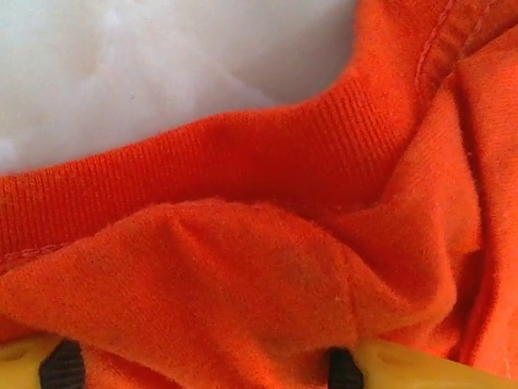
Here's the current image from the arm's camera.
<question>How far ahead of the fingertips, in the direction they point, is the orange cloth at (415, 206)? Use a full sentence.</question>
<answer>Counting only the direction the gripper points, the orange cloth at (415, 206) is ahead of the jaw tips by 1.0cm.</answer>
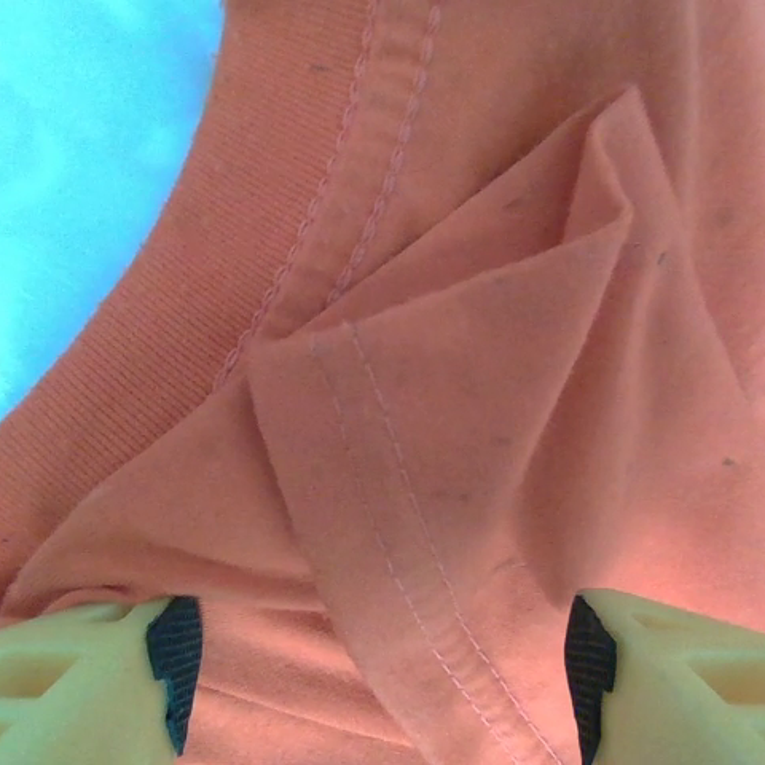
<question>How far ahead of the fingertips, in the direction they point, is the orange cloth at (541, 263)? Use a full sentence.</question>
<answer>Counting only the direction the gripper points, the orange cloth at (541, 263) is ahead of the jaw tips by 2.7cm.</answer>
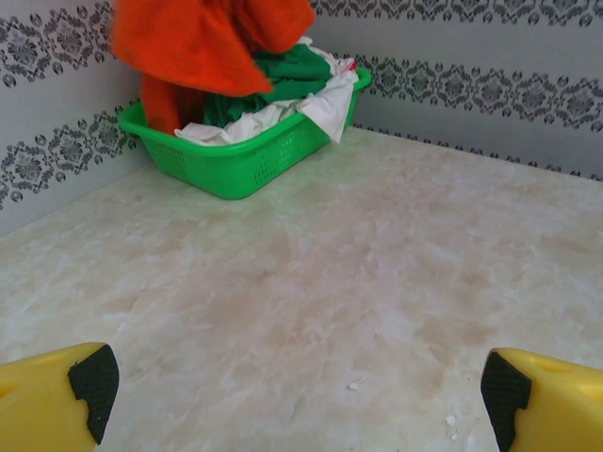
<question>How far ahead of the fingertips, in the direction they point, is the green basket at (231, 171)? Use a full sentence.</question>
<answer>Counting only the direction the gripper points, the green basket at (231, 171) is ahead of the jaw tips by 38.5cm.</answer>
